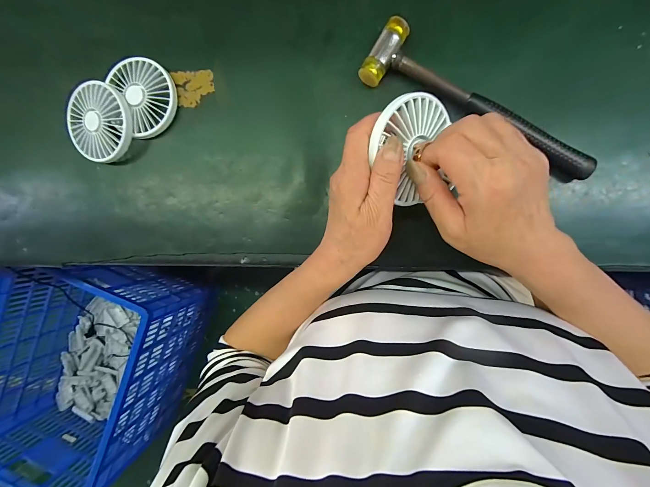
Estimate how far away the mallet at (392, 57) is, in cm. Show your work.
Endpoints: (381, 31), (584, 180)
Actual size ≈ 24.8 cm
Size in the image = √((584 − 381)² + (180 − 31)²) = 252 px
Focal length ≈ 280 px
Distance from the camera = focal length × actual size ÷ size in the image = 280 × 24.8 ÷ 252 = 27.6 cm
